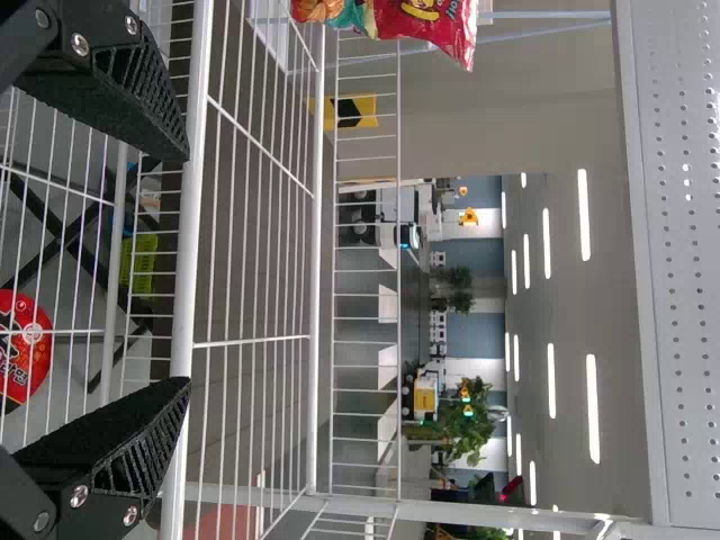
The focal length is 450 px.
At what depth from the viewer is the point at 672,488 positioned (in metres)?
0.420

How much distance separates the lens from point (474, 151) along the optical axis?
1913mm

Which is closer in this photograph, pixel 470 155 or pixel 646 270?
pixel 646 270

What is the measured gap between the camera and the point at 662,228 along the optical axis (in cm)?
45.3

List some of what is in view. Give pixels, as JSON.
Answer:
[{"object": "snack bag", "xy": [421, 26]}]

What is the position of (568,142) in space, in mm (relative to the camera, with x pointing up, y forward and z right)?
(515, 1807, 834)

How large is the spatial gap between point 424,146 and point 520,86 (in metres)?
0.472

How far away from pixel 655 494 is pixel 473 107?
1.370 m

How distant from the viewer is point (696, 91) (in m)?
0.464

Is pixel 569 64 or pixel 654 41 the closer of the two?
pixel 654 41

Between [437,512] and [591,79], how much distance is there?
149.6 cm

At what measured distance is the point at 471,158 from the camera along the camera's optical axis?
6.502ft

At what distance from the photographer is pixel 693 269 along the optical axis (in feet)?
1.453

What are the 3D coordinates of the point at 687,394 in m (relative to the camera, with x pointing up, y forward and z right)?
(-0.125, 0.429, 0.316)

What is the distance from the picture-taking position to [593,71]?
145.7 cm

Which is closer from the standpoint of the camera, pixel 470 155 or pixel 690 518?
pixel 690 518

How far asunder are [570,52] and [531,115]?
230mm

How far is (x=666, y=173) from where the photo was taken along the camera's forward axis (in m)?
0.460
